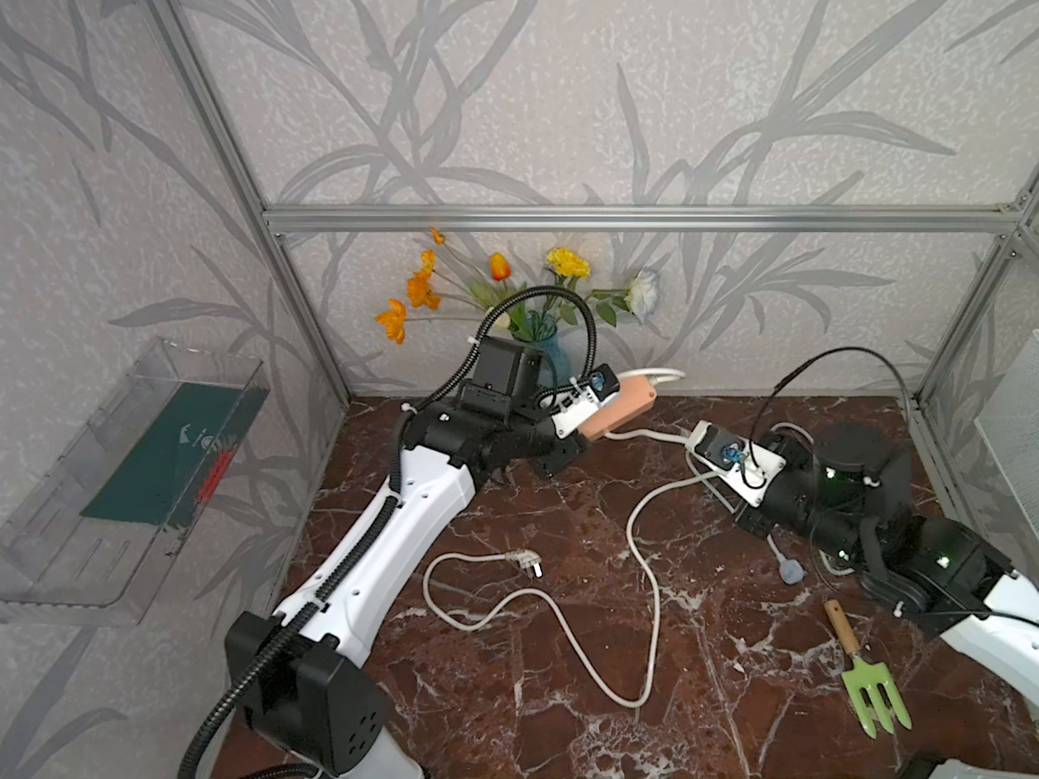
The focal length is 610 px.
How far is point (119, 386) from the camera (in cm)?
70.3
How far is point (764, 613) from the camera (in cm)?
94.0
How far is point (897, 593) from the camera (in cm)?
46.5
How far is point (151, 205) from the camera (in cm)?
76.2
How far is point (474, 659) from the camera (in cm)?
88.9
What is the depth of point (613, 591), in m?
0.964
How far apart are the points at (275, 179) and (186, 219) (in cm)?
15.6
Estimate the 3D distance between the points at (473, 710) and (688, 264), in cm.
78.3
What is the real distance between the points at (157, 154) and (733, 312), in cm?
88.7
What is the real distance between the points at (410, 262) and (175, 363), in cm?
39.6
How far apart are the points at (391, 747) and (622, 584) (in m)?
0.452
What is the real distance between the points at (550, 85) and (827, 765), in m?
0.988
